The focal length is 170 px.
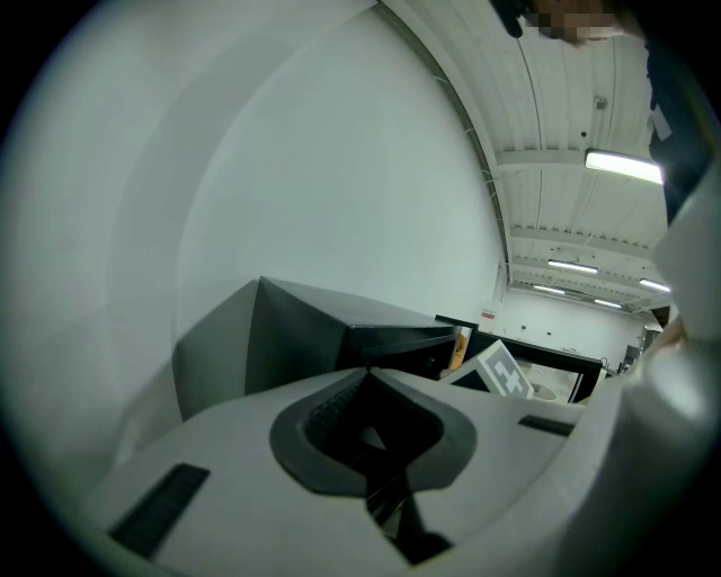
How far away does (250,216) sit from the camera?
1.094ft

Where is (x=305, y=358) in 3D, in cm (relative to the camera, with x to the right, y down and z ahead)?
(-5.8, 7.2, 15.8)

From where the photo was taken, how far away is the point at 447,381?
117 mm

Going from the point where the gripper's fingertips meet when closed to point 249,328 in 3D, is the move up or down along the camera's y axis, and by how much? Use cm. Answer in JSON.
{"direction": "down", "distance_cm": 5.1}

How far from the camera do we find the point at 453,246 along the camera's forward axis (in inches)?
43.86

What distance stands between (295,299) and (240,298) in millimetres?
263

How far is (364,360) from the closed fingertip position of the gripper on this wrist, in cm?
4.0

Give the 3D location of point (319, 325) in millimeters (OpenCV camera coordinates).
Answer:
(-40, 35, 149)

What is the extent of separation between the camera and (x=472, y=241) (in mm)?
1427

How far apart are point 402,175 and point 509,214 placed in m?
2.866

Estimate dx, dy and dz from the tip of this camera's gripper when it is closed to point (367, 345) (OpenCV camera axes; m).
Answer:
(-0.004, -0.001, 0.037)

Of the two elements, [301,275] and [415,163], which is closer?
[301,275]

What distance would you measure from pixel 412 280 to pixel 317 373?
0.747m

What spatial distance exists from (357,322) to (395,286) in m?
0.619

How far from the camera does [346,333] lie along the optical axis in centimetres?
12.7

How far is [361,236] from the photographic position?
564 mm

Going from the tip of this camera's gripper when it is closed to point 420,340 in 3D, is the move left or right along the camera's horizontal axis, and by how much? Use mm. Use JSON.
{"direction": "right", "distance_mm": 70}

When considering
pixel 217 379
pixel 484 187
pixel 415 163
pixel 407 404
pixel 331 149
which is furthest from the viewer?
pixel 484 187

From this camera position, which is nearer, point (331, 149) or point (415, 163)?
point (331, 149)

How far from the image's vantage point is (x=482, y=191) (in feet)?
5.109

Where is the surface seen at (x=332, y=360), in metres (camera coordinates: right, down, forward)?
(-0.025, 0.059, 0.129)

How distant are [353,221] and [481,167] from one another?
206.8cm

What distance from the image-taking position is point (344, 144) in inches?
17.52

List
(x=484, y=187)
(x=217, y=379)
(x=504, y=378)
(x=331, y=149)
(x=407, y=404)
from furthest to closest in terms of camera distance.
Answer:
(x=484, y=187) > (x=331, y=149) > (x=217, y=379) > (x=504, y=378) > (x=407, y=404)

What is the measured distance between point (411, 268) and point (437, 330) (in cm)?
57.4

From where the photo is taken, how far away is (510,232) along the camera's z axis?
2.587m

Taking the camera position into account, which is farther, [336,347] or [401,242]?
[401,242]
